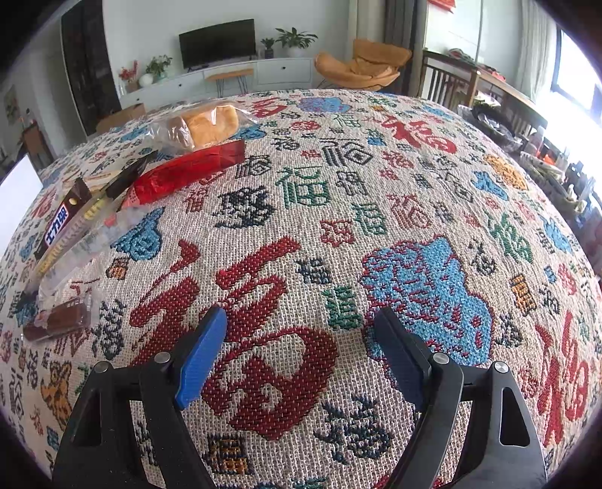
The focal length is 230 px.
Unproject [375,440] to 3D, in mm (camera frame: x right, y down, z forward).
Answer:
(37, 91, 78)

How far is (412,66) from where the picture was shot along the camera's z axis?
152.5 cm

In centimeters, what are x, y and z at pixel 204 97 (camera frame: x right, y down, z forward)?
(-105.8, -172.2, 207.5)

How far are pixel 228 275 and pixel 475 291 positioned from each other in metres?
0.166

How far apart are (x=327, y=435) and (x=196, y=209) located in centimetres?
18.0

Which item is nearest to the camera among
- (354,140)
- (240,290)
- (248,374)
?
(248,374)

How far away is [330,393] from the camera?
0.096 m

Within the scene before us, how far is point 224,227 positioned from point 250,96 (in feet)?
1.246

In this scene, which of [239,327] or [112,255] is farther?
[112,255]

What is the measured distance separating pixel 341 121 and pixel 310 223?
20.9 centimetres

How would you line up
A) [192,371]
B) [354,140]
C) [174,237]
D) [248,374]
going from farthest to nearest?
[354,140] > [174,237] > [248,374] > [192,371]

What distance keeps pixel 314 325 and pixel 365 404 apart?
1.97 inches

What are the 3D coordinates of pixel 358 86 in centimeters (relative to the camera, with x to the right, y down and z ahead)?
(44.1, -119.0, 135.8)

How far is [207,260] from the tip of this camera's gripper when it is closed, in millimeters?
69

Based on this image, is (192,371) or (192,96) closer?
(192,371)

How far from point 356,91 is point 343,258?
46.0cm

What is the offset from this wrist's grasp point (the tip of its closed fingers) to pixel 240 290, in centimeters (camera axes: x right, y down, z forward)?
(-3.5, -1.2, 0.2)

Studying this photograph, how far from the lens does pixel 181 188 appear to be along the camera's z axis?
0.641 ft

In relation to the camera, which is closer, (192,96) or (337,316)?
(337,316)

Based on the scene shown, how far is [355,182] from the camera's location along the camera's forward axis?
0.194 metres

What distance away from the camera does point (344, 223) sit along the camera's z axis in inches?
6.44

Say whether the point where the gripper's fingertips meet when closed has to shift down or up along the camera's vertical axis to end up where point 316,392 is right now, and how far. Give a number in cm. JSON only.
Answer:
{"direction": "down", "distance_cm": 3.2}

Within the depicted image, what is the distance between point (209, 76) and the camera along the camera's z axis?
186.8 centimetres

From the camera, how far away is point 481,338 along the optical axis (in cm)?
10.4

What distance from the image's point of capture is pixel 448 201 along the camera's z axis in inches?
7.16

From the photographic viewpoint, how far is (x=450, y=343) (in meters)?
0.105

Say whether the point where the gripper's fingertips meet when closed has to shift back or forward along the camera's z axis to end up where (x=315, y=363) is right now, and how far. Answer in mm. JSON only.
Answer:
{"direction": "back", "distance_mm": 24}
